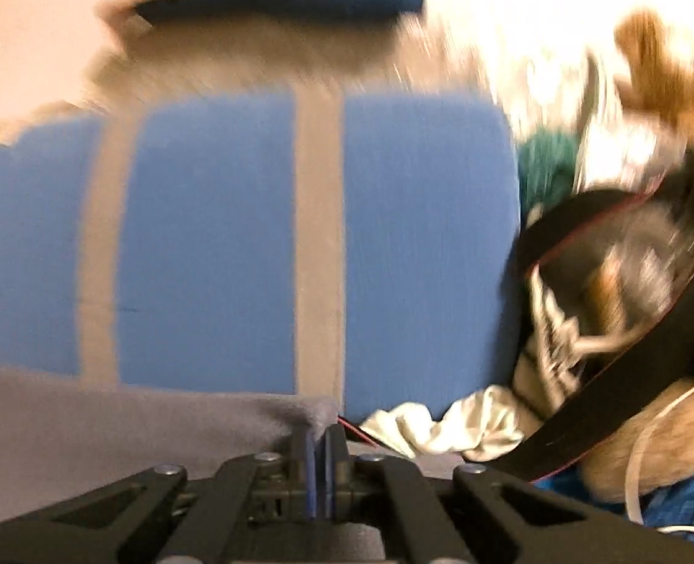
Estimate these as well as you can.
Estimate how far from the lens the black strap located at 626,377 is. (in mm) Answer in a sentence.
The z-distance from the camera to the black strap located at 626,377 is 276 mm.
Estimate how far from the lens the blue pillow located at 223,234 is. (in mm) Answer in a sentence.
The z-distance from the camera to the blue pillow located at 223,234 is 374 mm.
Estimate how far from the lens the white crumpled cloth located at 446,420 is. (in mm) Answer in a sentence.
The z-distance from the camera to the white crumpled cloth located at 446,420 is 332 mm.
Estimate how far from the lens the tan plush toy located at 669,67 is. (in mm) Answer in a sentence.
The z-distance from the camera to the tan plush toy located at 669,67 is 485 mm.
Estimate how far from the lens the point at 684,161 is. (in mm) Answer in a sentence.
The z-distance from the camera to the point at 684,161 is 315 mm.
